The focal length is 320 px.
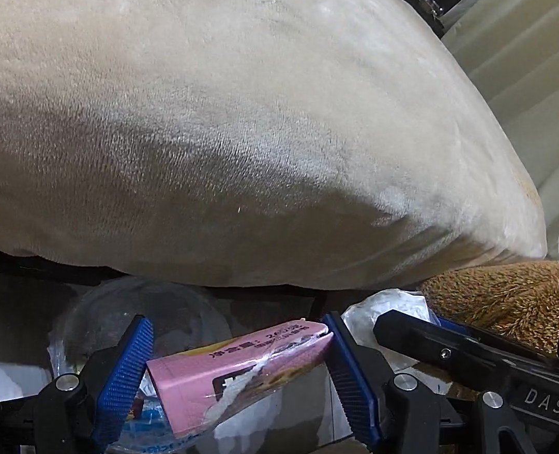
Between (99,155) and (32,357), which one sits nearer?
(99,155)

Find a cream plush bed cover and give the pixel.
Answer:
[160, 102]

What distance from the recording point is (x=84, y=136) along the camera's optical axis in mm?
114

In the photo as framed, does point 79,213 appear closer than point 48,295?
Yes

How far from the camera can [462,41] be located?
1.569 meters

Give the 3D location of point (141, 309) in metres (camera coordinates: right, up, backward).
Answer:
(-0.209, -0.126, -0.444)

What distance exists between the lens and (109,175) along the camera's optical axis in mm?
133

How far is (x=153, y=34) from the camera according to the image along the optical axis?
0.124 metres

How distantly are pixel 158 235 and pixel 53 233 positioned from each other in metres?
0.067

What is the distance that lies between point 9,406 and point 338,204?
0.643 feet

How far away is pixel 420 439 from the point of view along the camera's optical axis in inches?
2.18

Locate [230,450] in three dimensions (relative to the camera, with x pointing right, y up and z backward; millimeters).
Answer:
(-77, -410, -479)

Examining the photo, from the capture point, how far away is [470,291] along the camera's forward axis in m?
0.344

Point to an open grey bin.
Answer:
[142, 318]

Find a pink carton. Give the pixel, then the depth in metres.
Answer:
(231, 374), 0.085 metres

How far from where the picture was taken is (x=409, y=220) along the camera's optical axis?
0.799 feet

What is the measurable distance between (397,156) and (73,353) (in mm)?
472

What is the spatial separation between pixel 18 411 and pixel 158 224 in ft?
0.437

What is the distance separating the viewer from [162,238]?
0.616 feet
